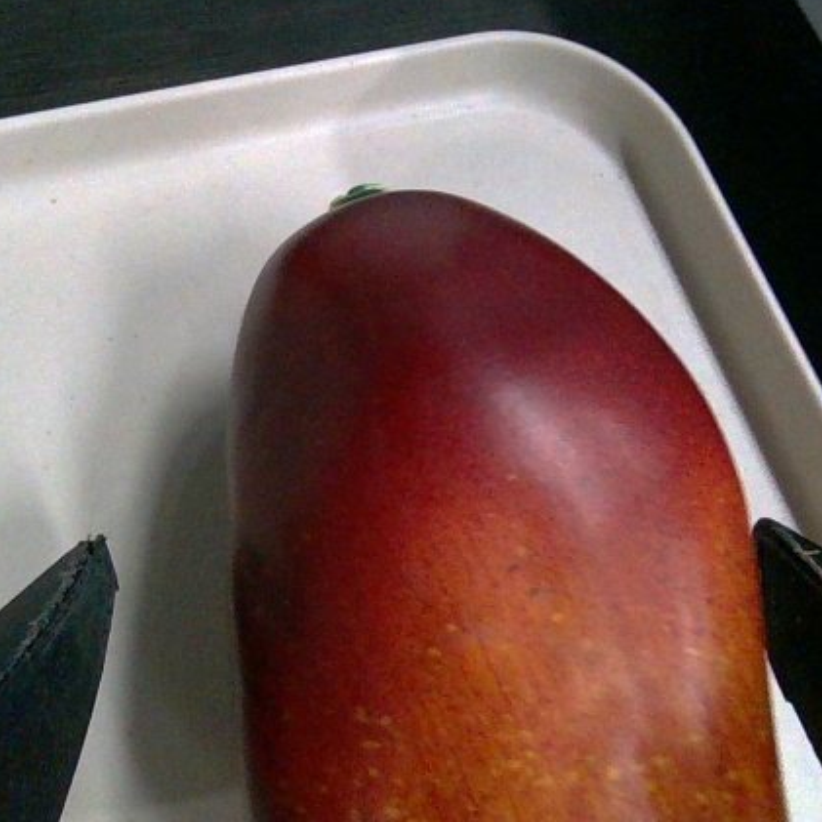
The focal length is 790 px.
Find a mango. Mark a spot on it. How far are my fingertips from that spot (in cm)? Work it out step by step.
Where the fingertips would meet: pixel (423, 547), depth ≈ 10.0 cm
Mango: pixel (496, 547), depth ≈ 7.1 cm
Ahead = object depth - fingertip depth = 7.1 - 10.0 = -2.9 cm
Right of the fingertips ≈ 0.4 cm
Down from the fingertips ≈ -0.6 cm
Straight-line distance = sqrt(ahead^2 + right^2 + down^2) = sqrt((-2.9)^2 + 0.4^2 + (-0.6)^2) = 3.0 cm
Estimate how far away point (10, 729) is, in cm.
7.5
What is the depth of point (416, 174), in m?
0.153
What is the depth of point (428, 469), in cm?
7.5
